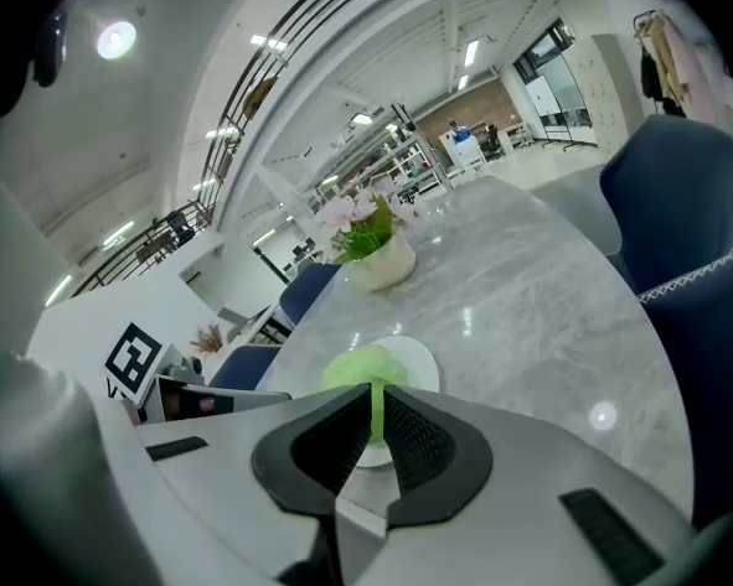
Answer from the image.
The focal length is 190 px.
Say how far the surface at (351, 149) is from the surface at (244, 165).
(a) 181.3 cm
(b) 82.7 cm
a
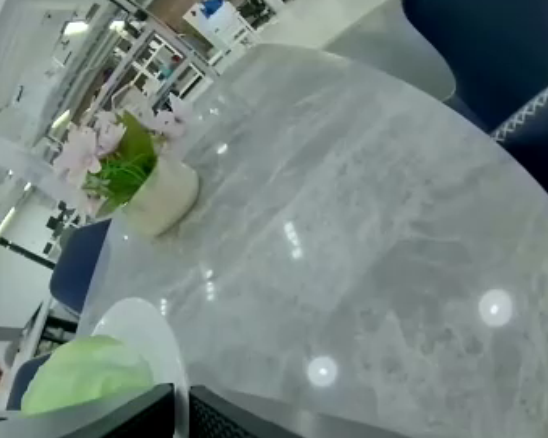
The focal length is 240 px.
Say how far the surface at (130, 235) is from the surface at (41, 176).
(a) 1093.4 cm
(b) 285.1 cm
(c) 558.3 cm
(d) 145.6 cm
b
